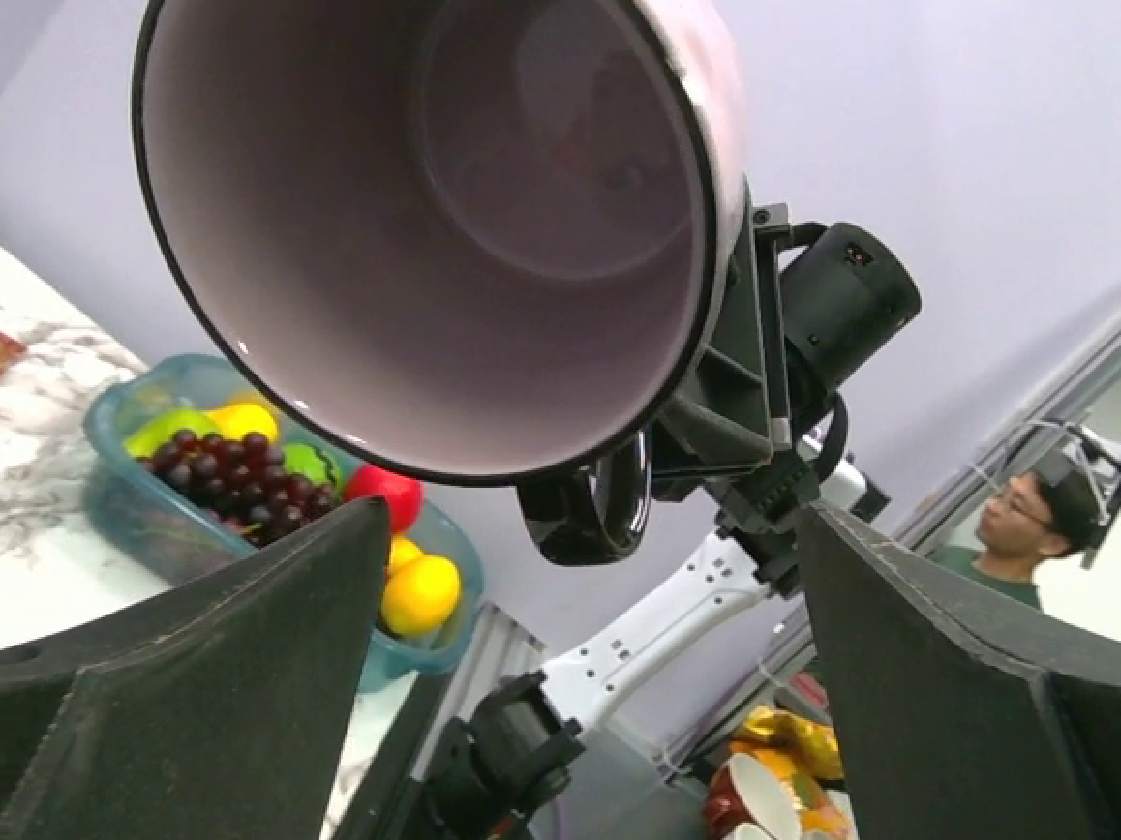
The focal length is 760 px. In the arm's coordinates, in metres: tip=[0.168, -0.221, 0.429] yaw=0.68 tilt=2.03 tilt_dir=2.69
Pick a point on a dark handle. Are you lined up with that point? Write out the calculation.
Dark handle: at (581, 525)
Spot straight below the gripper: (586, 519)
Error right in the image ≈ 0.000 m
Error up in the image ≈ -0.003 m
Image right, in the arm's axes = (cos(yaw), sin(yaw)) = (cos(0.68), sin(0.68)) = (0.778, 0.629)
Image up, in the arm's axes = (-sin(yaw), cos(yaw)) = (-0.629, 0.778)
Move = error right × image right + error up × image up = 0.000 × (0.778, 0.629) + (-0.003) × (-0.629, 0.778) = (0.002, -0.002) m
Target = tip + move = (0.168, -0.221) + (0.002, -0.002) = (0.170, -0.223) m
Length of the move = √(0.002² + (-0.002)²) = 0.003 m
Lined up (within 0.02 m)? 0.003 < 0.02, so yes
